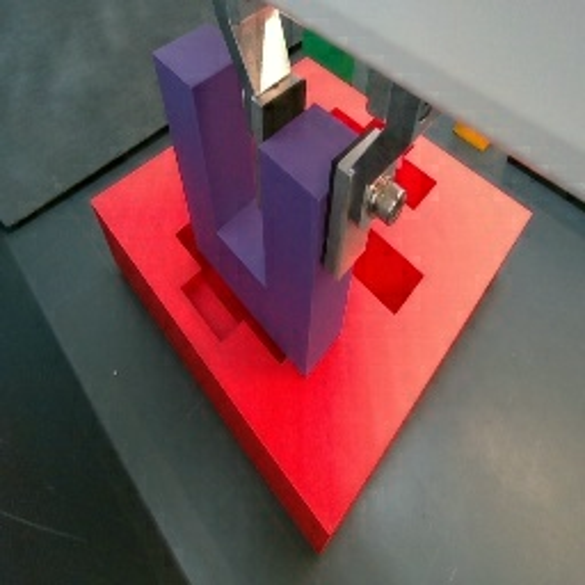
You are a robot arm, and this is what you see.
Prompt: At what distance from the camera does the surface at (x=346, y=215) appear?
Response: ~117 mm

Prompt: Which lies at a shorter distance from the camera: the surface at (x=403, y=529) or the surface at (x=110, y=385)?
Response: The surface at (x=403, y=529)

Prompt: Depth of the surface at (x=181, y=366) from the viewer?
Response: ~258 mm

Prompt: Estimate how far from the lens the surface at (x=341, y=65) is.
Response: ~408 mm

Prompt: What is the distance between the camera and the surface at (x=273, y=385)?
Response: ~196 mm

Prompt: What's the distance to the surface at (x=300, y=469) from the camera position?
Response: ~175 mm

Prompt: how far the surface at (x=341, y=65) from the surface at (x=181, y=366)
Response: ~313 mm

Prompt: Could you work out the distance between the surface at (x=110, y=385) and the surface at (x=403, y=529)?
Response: ~205 mm

